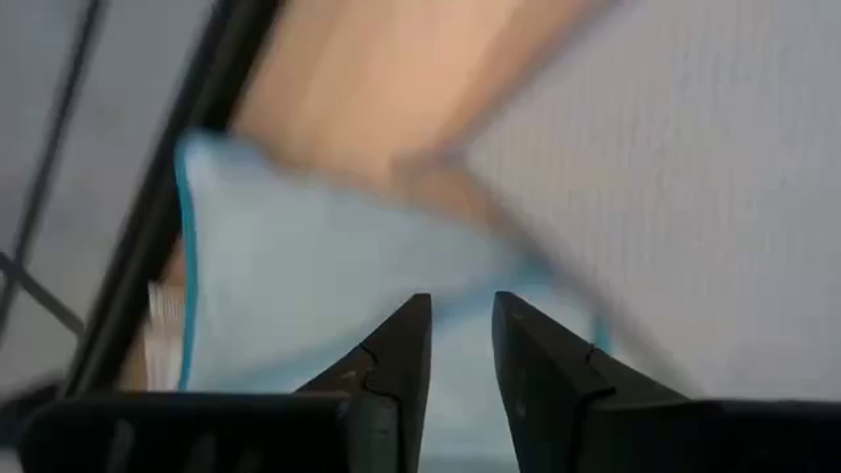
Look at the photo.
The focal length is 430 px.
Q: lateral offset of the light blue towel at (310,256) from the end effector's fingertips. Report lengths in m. 0.061 left
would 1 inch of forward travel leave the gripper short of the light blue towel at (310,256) Yes.
